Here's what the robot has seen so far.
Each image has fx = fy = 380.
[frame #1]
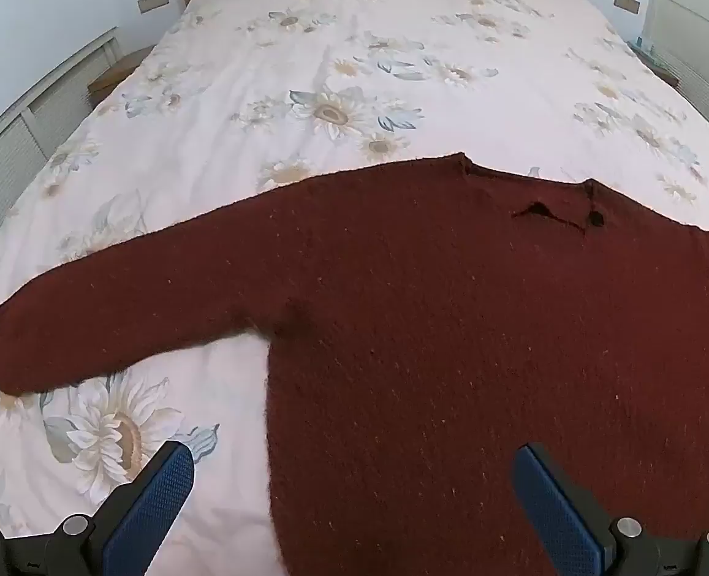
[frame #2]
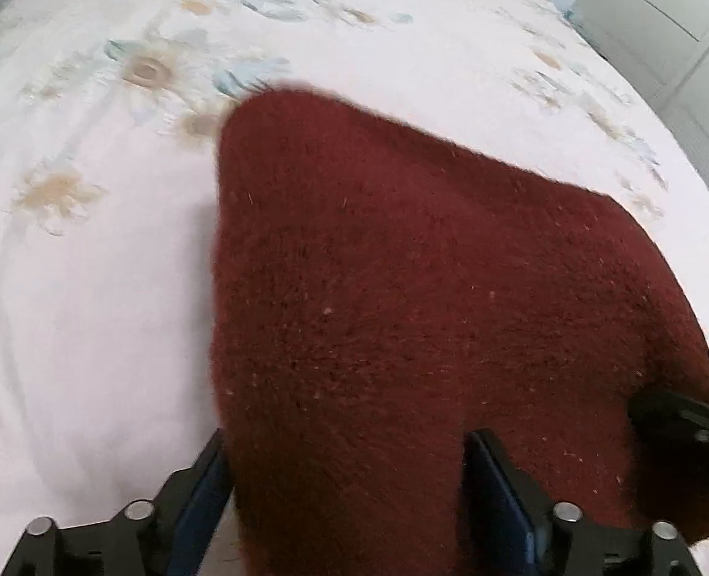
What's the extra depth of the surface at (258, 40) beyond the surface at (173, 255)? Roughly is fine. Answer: 6 inches.
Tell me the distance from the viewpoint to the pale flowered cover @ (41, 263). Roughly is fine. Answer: 7 inches.
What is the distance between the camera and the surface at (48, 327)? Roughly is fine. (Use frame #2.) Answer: 6 inches.
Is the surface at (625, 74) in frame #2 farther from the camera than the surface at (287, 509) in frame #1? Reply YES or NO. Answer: YES.
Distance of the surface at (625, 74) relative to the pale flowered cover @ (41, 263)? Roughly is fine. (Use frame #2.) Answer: 81 inches.
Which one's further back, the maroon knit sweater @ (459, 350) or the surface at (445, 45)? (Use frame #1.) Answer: The surface at (445, 45).
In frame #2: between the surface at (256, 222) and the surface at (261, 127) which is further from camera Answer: The surface at (261, 127).
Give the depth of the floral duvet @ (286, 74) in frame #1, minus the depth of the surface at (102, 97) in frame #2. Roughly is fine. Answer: 10 inches.
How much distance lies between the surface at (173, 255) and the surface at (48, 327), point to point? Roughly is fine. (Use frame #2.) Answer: 3 inches.
